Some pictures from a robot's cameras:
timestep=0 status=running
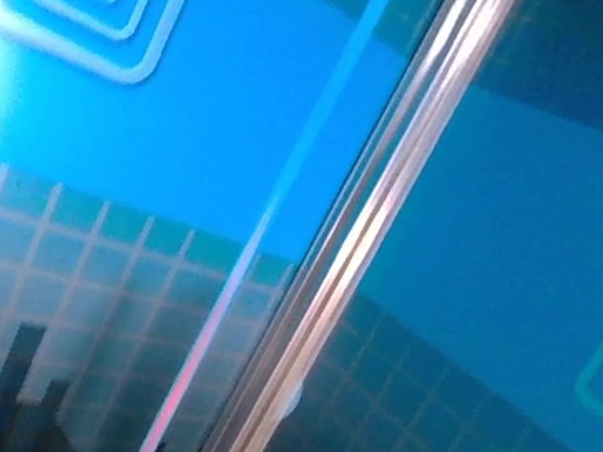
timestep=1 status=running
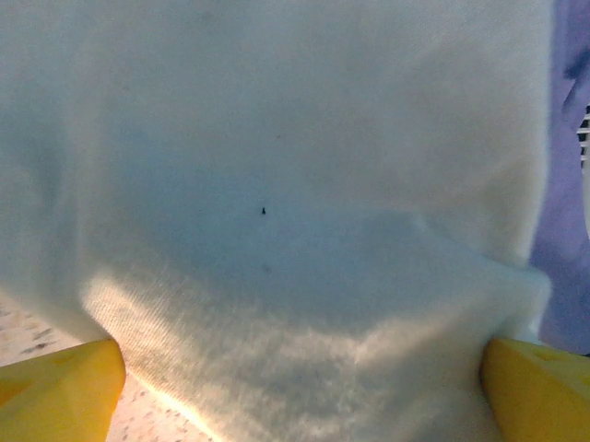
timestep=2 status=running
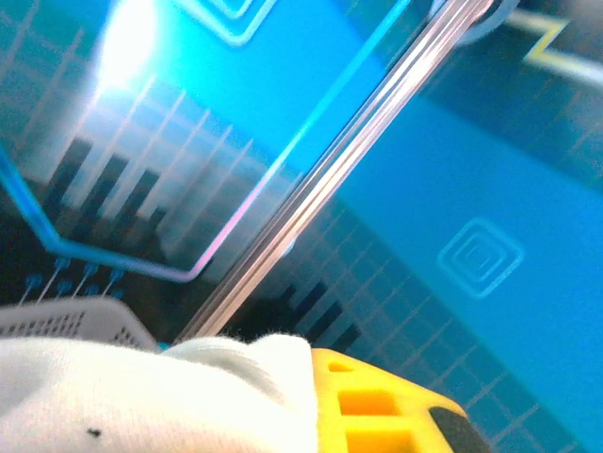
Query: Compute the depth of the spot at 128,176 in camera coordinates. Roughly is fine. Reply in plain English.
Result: Looks like 46 centimetres.
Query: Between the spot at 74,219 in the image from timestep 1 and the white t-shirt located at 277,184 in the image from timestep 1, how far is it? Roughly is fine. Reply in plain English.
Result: It's about 6 centimetres.
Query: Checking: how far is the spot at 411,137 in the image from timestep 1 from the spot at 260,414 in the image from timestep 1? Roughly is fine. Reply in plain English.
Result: Close to 8 centimetres.
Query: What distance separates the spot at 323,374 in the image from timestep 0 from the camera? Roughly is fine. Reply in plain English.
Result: Somewhere near 57 centimetres.
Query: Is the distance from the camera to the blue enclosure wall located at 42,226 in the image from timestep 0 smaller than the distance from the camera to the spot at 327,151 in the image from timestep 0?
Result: Yes
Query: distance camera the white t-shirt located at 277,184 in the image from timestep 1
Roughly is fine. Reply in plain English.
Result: Estimated at 10 centimetres.
